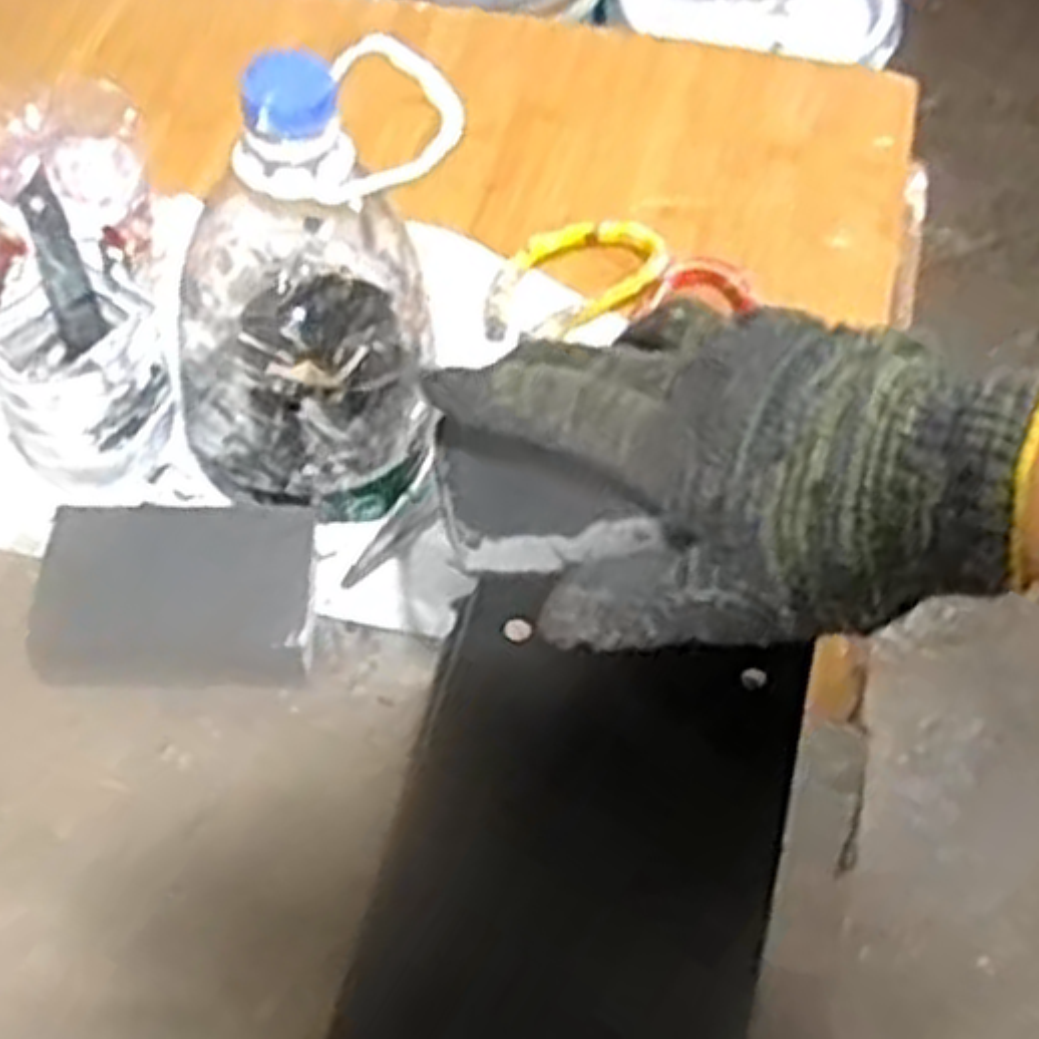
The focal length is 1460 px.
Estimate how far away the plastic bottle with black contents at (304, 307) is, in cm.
54.3
